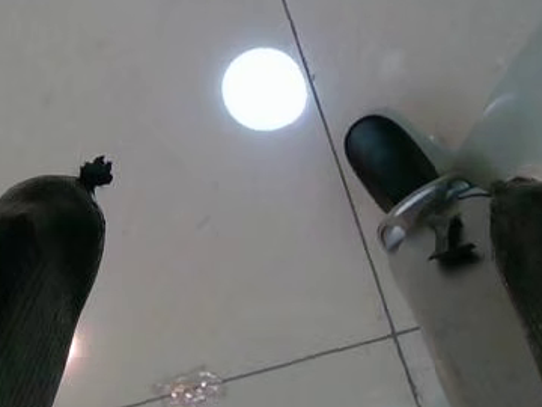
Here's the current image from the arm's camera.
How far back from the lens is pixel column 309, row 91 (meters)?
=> Around 0.682 meters
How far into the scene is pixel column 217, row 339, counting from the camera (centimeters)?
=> Around 75.1 centimeters
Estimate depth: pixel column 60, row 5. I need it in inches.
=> Around 27.6 inches
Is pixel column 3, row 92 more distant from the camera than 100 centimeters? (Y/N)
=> N
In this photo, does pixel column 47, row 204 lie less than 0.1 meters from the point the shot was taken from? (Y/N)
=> Y
